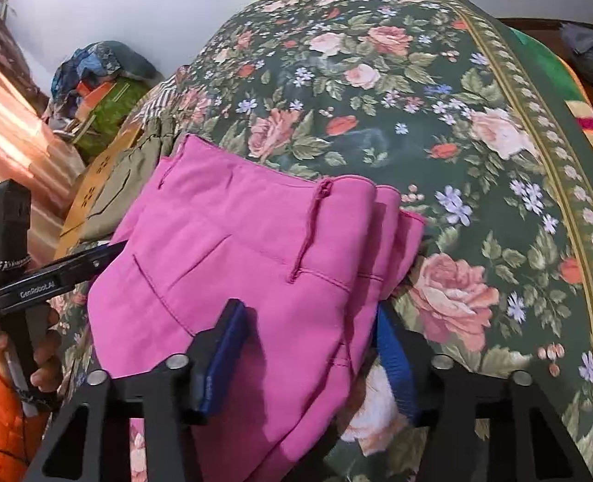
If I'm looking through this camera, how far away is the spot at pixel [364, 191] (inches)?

It's roughly 4.6in from the lens.

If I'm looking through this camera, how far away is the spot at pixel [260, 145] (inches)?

It's roughly 10.8in from the lens.

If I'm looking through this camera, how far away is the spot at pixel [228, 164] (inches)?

It's roughly 6.4in from the lens.

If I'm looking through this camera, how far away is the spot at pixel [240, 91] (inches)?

It's roughly 11.8in from the lens.

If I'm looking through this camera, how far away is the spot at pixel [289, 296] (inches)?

It's roughly 4.3in from the lens.

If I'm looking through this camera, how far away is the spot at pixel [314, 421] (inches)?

It's roughly 3.5in from the lens.

